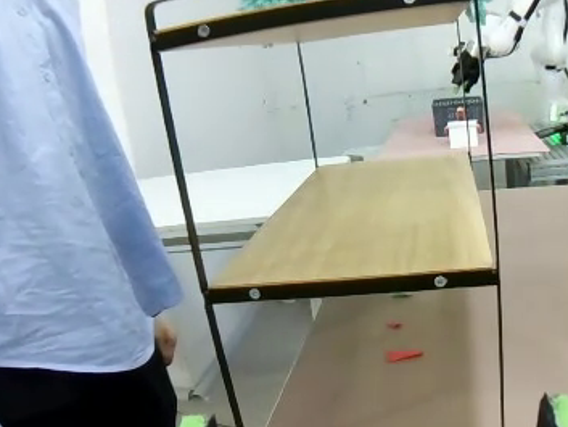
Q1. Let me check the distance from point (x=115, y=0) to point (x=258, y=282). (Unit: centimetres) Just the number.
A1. 187.6

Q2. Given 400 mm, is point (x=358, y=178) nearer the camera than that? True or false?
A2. false

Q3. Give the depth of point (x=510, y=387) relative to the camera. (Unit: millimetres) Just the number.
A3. 486

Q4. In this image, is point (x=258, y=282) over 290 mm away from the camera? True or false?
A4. true

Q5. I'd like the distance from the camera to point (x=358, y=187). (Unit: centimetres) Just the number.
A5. 61.8

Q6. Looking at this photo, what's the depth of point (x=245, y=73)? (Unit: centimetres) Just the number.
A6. 326.9

